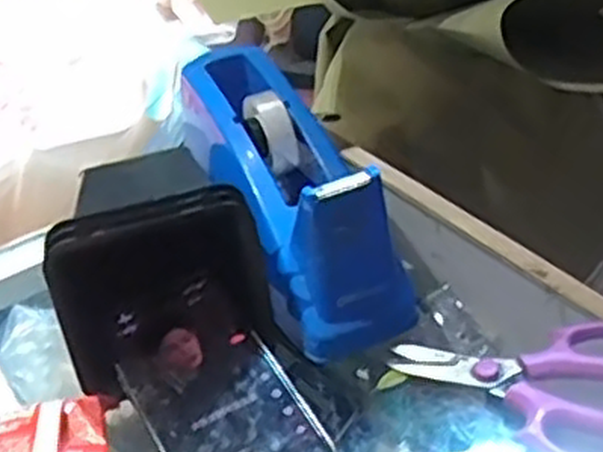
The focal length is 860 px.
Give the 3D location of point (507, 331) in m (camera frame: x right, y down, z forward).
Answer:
(0.133, 0.068, 0.558)

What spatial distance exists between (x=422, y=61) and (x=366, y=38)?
7.2 cm

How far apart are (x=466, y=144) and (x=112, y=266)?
0.364 metres

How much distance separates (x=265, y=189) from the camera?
1.622 ft

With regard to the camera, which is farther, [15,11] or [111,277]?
[15,11]

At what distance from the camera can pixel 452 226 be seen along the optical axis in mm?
565

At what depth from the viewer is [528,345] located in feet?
1.784

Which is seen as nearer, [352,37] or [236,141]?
[236,141]

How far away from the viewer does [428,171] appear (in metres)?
0.751

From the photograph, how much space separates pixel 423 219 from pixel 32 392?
276 millimetres

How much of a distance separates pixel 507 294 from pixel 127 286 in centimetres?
23.6

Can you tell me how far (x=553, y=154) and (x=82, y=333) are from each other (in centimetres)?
47.1

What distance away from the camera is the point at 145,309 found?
0.482 metres

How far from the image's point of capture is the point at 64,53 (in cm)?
96.8

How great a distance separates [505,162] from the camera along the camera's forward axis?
0.743 m

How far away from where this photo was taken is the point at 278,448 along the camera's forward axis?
41.3 centimetres

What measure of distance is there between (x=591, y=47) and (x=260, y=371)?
39.3 cm

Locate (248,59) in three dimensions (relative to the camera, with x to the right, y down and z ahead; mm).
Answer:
(-35, -111, 572)

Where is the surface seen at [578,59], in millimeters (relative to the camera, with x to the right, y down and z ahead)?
(219, -132, 678)

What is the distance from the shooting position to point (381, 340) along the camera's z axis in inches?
19.03

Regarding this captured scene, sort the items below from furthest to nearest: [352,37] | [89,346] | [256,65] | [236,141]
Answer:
[352,37] > [256,65] > [236,141] > [89,346]

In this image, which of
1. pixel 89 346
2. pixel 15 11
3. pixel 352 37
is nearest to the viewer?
pixel 89 346

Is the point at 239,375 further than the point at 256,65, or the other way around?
the point at 256,65
